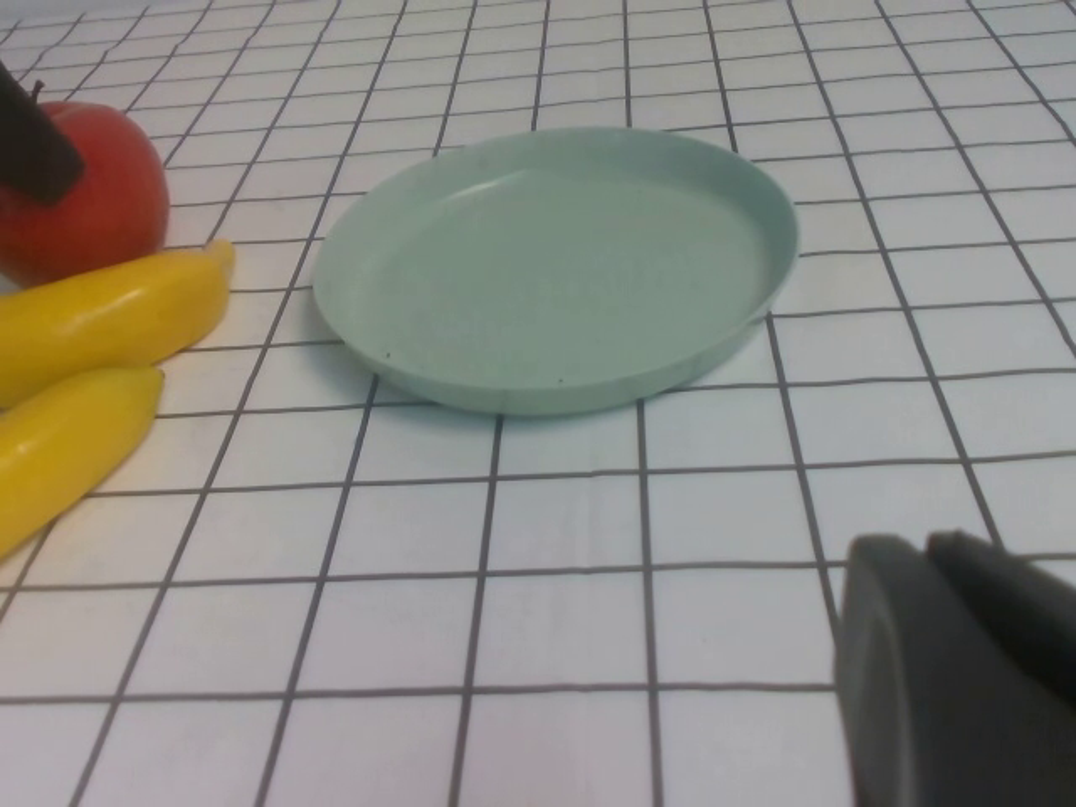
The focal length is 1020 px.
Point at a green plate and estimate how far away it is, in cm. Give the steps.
Location: (555, 259)
Opposite edges: (313, 272), (791, 272)
Apparent span = 791 - 313 = 478 px
True span: about 18.8 cm
Depth = focal length * true span / apparent span = 1020 * 18.8 / 478 = 40.1 cm
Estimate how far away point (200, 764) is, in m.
0.267
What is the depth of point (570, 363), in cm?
37.4
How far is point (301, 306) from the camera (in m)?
0.428
